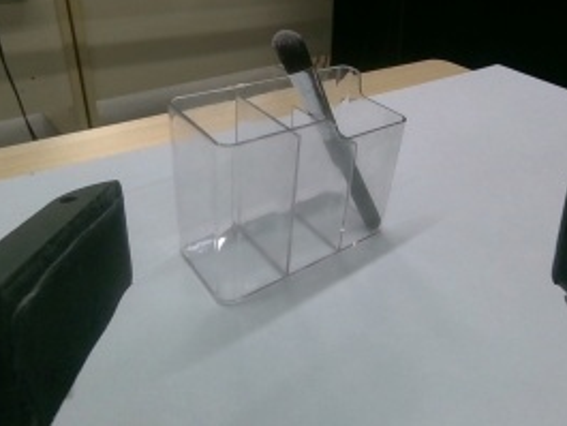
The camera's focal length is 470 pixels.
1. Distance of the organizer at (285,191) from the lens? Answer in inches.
Maybe 9.4 in.
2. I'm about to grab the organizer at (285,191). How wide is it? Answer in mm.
Something like 131 mm.
